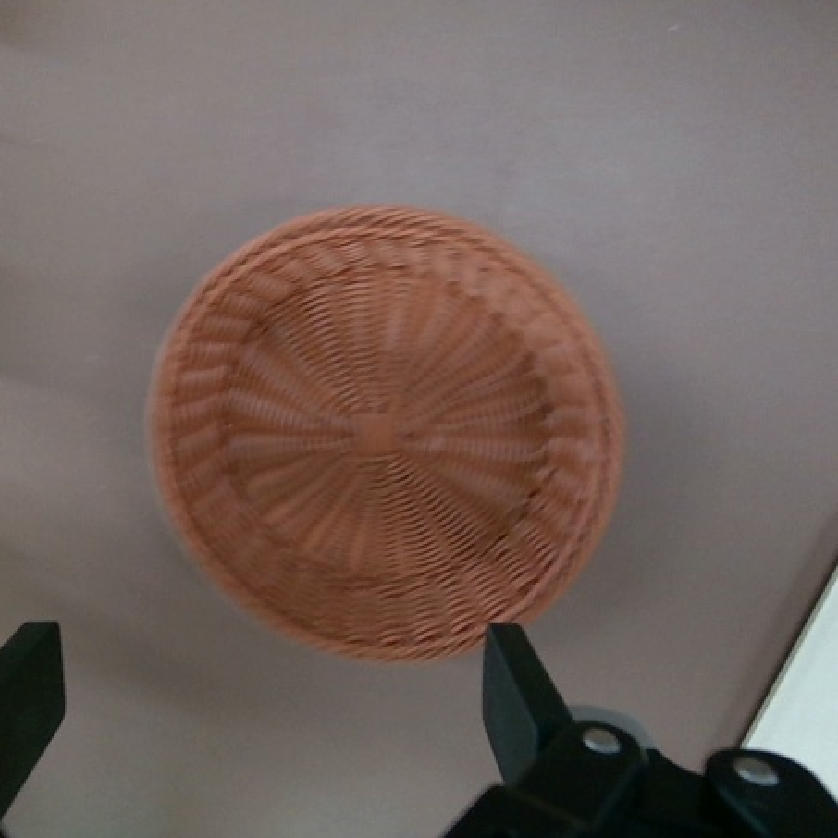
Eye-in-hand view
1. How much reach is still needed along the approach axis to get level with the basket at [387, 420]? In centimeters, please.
31.9 centimeters.
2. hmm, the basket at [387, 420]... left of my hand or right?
Right.
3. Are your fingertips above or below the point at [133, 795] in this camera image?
Above.
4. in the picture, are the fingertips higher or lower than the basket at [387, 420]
Lower.
